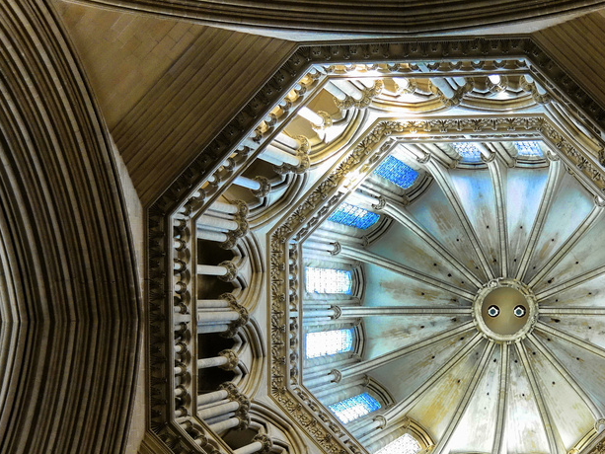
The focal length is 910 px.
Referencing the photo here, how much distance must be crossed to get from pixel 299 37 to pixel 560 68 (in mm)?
3058

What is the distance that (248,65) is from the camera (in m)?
11.3

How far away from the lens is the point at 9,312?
11.7 m

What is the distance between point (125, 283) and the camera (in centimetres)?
1192

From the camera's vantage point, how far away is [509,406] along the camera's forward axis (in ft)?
69.2

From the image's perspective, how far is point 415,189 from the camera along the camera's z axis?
20.5 m

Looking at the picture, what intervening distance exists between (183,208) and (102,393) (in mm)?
2599

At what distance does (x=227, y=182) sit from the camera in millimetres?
12245

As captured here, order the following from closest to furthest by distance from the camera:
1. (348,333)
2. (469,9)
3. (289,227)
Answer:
1. (469,9)
2. (289,227)
3. (348,333)

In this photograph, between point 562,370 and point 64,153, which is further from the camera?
point 562,370

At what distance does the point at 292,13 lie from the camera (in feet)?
34.7

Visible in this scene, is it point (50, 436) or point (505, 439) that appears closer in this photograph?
point (50, 436)

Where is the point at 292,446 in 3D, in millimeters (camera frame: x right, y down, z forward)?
(-156, 3469, 14117)

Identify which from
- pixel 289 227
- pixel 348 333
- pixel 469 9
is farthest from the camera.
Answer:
pixel 348 333

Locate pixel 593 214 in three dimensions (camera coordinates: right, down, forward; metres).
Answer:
(6.53, -0.28, 20.10)

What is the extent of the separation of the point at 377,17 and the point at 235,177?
303cm

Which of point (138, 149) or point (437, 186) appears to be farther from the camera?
point (437, 186)

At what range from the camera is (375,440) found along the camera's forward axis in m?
18.9

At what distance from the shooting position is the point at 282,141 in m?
13.2

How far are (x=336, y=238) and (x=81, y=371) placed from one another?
8.76 metres

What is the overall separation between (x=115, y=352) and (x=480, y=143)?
7.49 meters

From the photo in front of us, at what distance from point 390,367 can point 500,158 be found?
5.34 metres

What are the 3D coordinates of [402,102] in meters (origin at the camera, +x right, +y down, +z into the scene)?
(1.40, -1.71, 12.79)
